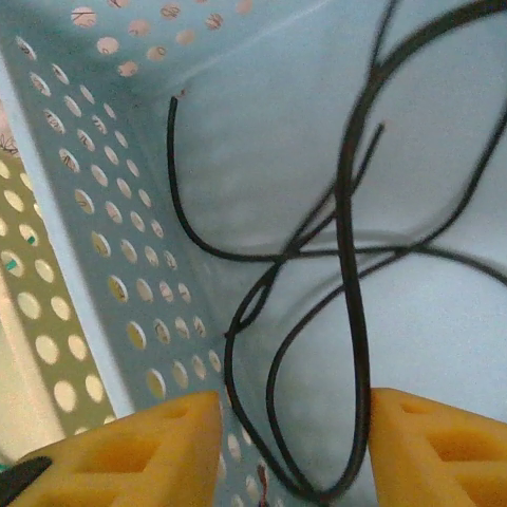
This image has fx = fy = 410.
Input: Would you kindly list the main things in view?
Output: Perforated baskets, black cables and yellow-orange gripper fingers.
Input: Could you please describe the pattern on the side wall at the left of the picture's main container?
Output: It has rows of small round or oval holes.
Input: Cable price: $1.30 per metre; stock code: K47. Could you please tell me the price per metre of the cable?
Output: The cable costs $1.30 per metre.
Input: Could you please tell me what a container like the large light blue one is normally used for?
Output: It is normally used for storing or carrying items.
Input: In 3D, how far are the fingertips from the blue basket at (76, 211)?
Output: roughly 8.4 cm
